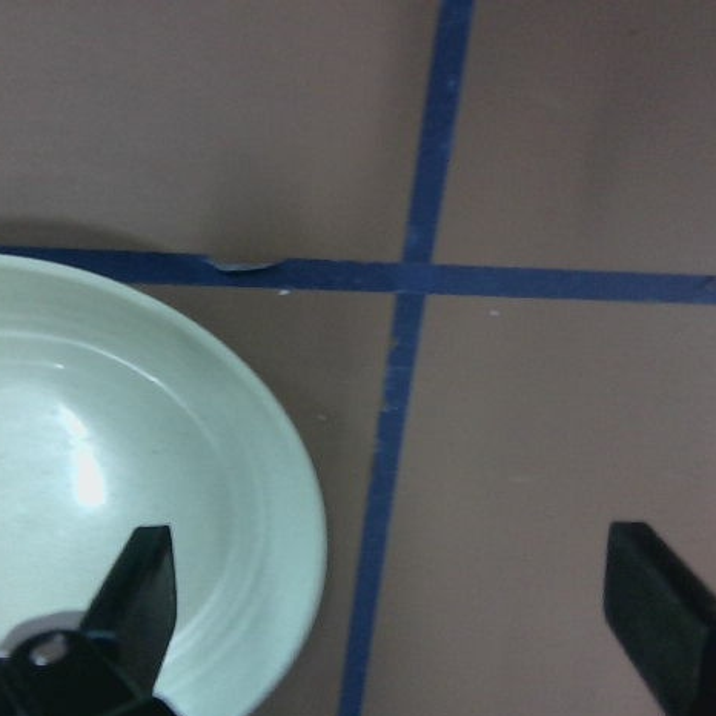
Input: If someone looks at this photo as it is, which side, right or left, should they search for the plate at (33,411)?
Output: left
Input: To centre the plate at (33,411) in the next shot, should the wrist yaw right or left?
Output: left
